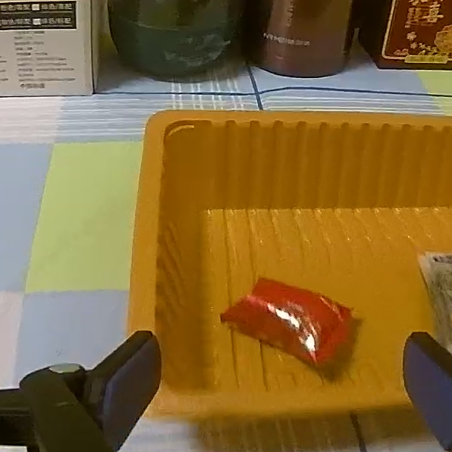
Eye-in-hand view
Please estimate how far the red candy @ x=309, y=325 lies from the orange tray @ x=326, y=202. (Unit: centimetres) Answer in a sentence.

Taking depth into account, the red candy @ x=309, y=325 and the orange tray @ x=326, y=202 are 12.6 centimetres apart.

